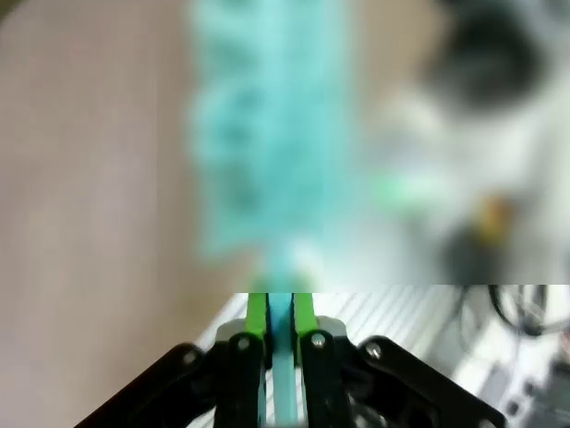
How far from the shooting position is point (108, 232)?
294 mm

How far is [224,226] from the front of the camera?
1.123 feet

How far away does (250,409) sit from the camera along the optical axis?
78mm

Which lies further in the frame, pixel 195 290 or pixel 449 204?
pixel 449 204

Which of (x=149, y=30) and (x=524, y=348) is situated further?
(x=524, y=348)

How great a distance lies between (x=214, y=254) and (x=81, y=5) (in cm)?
31.7

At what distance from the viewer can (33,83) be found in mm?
254

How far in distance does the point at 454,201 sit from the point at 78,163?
2.081 feet

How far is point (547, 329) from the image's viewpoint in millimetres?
718

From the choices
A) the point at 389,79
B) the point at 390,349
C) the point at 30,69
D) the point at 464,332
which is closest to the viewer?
the point at 390,349

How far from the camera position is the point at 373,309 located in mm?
603

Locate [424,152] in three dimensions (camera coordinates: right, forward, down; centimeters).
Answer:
(26.2, 58.8, -11.5)

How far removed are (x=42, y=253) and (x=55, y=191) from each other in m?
0.062

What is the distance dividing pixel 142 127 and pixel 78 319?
204 millimetres

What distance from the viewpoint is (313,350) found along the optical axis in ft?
0.331

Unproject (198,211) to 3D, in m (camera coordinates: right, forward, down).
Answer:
(-0.087, 0.330, -0.003)

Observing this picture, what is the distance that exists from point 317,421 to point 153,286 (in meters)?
0.277

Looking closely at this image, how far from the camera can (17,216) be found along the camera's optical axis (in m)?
0.254

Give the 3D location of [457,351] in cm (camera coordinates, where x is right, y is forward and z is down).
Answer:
(38.1, 62.8, 30.2)

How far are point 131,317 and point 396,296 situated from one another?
1.630ft

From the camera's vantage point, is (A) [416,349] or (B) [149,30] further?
(A) [416,349]

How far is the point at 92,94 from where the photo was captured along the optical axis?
11.10 inches

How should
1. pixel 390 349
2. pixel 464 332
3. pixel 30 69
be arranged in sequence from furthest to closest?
1. pixel 464 332
2. pixel 30 69
3. pixel 390 349
